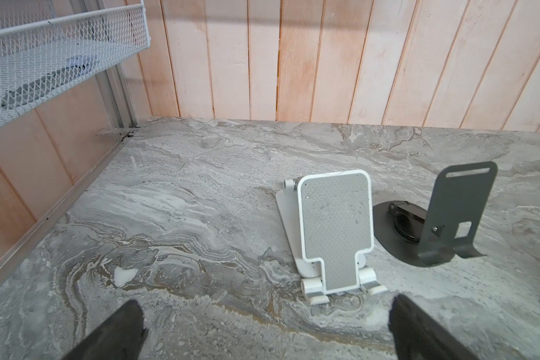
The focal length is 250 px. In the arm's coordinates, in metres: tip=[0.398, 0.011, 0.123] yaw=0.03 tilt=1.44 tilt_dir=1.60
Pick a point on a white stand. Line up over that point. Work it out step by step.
White stand: pixel (336, 232)
Spot straight below the gripper: below the picture
Offset right in the picture: about 0.062 m
Offset up in the picture: about 0.098 m
Picture right, in the arm's axes = (cos(yaw), sin(yaw)) = (cos(0.03), sin(0.03)) = (1.000, 0.030)
Picture up, in the arm's axes = (-sin(yaw), cos(yaw)) = (-0.030, 1.000)
Move = offset right * picture right + offset up * picture up = 0.062 * (1.000, 0.030) + 0.098 * (-0.030, 1.000) = (0.059, 0.100) m
Target = tip + move = (0.398, 0.011) + (0.059, 0.100) = (0.457, 0.111) m
Length of the move = sqrt(0.059^2 + 0.100^2) = 0.116 m
Lined up to begin with (within 0.02 m)? 0.116 >= 0.02, so no
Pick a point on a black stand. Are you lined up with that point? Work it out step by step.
Black stand: pixel (458, 212)
Spot straight below the gripper: below the picture
Offset right in the picture: about 0.168 m
Offset up in the picture: about 0.108 m
Picture right, in the arm's axes = (cos(yaw), sin(yaw)) = (cos(0.03), sin(0.03)) = (1.000, 0.030)
Picture up, in the arm's axes = (-sin(yaw), cos(yaw)) = (-0.030, 1.000)
Move = offset right * picture right + offset up * picture up = 0.168 * (1.000, 0.030) + 0.108 * (-0.030, 1.000) = (0.165, 0.113) m
Target = tip + move = (0.398, 0.011) + (0.165, 0.113) = (0.563, 0.124) m
Length of the move = sqrt(0.165^2 + 0.113^2) = 0.200 m
Lined up (within 0.02 m)? 0.200 >= 0.02, so no
